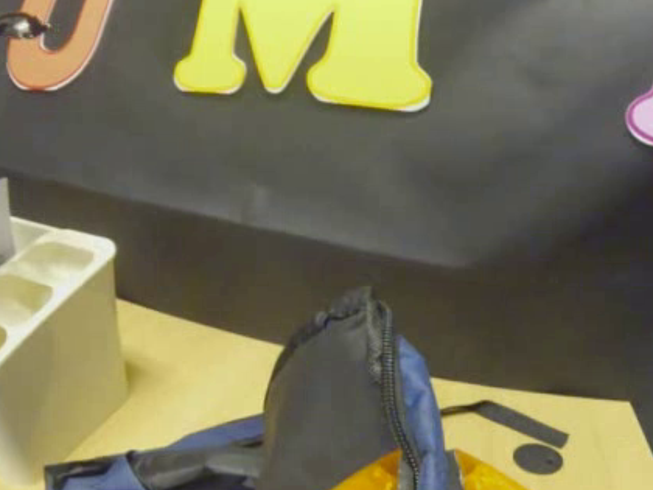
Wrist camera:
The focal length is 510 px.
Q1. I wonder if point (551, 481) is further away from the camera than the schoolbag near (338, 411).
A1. Yep

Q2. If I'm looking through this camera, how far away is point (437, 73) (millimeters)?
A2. Looks like 509 millimeters.

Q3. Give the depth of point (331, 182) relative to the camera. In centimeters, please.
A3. Depth: 58.0 centimeters.

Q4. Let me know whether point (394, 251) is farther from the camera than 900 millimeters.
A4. Nope

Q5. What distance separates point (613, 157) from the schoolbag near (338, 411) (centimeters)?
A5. Estimated: 42.6 centimeters.

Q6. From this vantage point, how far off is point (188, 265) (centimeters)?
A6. Maybe 68.9 centimeters.

